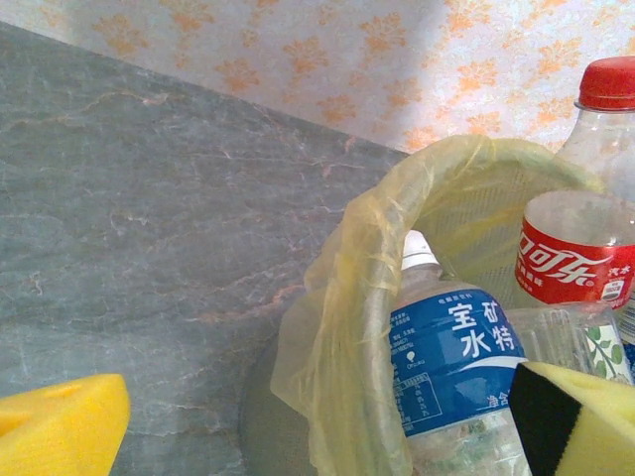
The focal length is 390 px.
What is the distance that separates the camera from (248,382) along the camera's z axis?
1.237 feet

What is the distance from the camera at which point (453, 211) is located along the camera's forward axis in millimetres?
250

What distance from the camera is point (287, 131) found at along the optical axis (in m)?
0.55

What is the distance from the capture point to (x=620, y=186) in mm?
195

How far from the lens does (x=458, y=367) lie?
0.15 metres

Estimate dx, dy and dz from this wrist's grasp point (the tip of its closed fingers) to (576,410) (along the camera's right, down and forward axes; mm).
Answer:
(46, -4, -24)

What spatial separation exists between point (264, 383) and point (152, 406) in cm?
10.0

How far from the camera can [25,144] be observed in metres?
0.39

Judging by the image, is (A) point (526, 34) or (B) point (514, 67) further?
(B) point (514, 67)

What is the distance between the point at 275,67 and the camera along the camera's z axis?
0.50 meters

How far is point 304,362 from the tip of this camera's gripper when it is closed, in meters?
0.08

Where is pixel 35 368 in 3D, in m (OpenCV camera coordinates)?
(-0.228, 0.107, 0.318)

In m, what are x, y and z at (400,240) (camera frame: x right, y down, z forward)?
(0.034, 0.001, 0.153)

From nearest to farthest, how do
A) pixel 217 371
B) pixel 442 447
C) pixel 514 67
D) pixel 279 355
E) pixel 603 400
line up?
pixel 603 400 → pixel 442 447 → pixel 279 355 → pixel 217 371 → pixel 514 67

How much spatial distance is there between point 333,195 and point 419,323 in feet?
1.26

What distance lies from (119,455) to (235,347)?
0.424 feet

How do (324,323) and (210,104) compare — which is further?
(210,104)

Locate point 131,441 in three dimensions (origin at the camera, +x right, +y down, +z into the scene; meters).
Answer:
(-0.151, 0.169, 0.322)

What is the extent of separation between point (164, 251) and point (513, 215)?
32.3 centimetres

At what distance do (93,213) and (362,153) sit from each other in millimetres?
370

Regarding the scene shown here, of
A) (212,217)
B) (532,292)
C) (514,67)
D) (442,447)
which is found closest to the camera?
(442,447)

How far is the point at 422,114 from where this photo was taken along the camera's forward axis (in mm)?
562

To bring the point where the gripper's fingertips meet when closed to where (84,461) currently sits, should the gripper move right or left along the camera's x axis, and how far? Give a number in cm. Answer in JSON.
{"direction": "left", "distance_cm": 4.8}

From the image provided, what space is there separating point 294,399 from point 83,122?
410 mm

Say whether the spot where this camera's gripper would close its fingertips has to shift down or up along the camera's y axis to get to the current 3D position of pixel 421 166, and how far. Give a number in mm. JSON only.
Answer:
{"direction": "up", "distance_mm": 68}

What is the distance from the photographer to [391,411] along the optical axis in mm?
124

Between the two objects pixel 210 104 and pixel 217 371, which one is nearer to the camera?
pixel 217 371
